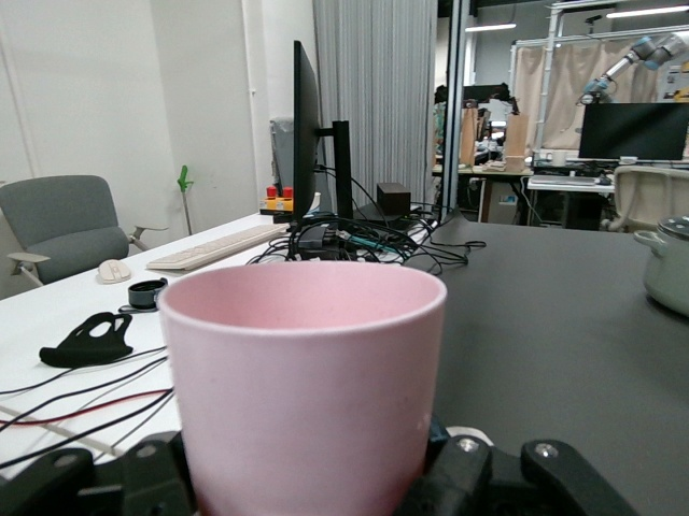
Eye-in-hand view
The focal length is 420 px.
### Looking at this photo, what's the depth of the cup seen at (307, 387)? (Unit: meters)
0.07

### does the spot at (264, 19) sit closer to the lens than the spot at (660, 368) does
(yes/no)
No.

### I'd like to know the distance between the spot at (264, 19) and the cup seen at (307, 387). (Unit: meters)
2.41

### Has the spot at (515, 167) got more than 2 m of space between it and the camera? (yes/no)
Yes.

